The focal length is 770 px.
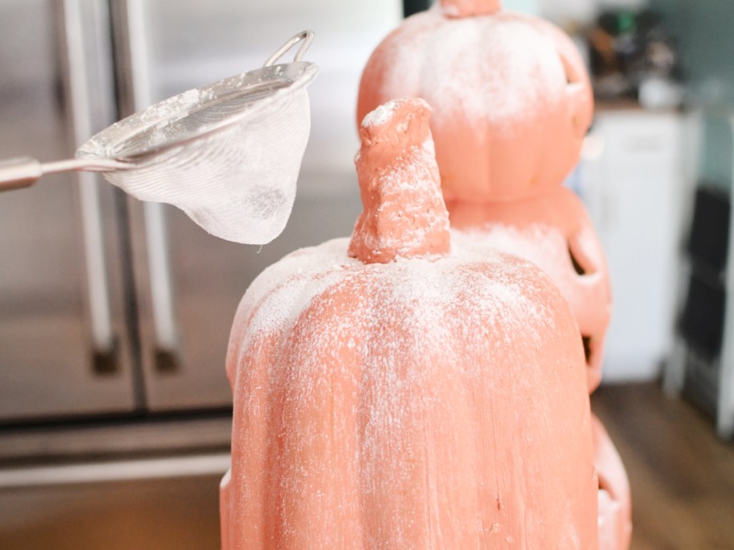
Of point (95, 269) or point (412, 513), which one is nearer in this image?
point (412, 513)

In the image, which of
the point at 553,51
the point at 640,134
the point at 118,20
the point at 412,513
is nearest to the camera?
the point at 412,513

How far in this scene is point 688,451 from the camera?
7.85 feet

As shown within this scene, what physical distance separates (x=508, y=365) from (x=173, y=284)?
4.25 feet

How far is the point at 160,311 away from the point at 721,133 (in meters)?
2.13

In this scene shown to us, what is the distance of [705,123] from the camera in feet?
9.45

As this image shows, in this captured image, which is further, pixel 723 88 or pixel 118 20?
pixel 723 88

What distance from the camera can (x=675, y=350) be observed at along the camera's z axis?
2.83 m

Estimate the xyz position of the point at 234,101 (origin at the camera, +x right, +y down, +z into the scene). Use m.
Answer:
(-0.09, -0.12, 0.52)

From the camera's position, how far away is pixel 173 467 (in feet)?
5.44

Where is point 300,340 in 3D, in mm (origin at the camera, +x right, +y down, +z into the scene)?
(-43, 42, 497)

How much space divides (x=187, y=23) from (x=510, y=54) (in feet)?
3.55

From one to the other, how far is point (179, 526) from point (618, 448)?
1494 millimetres

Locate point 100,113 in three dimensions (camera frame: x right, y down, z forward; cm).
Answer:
(-54, -33, 157)

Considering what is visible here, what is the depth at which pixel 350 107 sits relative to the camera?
1.64 meters

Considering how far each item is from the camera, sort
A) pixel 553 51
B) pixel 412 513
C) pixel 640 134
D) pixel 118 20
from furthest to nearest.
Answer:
pixel 640 134 > pixel 118 20 > pixel 553 51 > pixel 412 513

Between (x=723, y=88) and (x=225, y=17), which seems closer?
(x=225, y=17)

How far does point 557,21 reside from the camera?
3337 millimetres

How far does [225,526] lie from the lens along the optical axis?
0.57 metres

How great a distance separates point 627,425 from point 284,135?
7.64 ft

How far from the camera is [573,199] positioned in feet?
2.49

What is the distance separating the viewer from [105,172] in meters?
0.46

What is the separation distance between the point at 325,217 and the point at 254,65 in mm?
346
